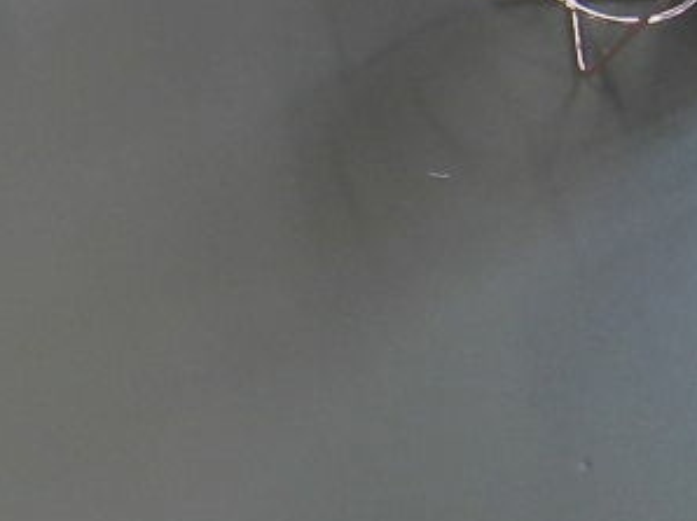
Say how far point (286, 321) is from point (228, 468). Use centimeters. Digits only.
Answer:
6.9
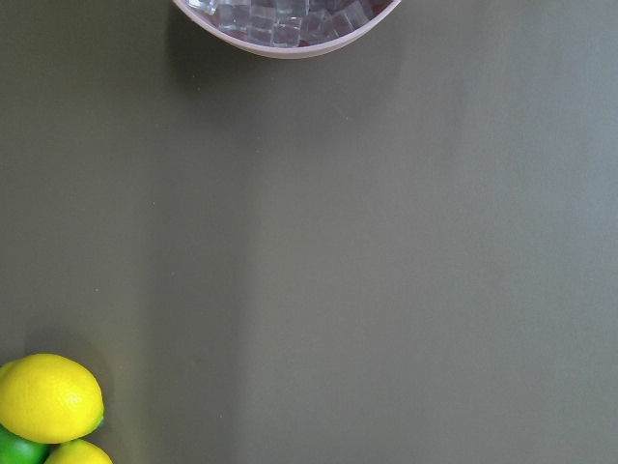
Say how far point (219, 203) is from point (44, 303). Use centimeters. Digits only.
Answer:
18.5
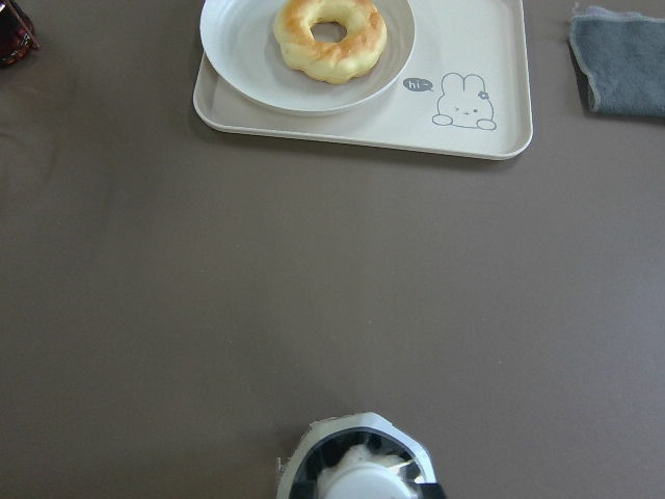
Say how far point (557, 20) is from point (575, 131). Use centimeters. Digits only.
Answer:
13.9
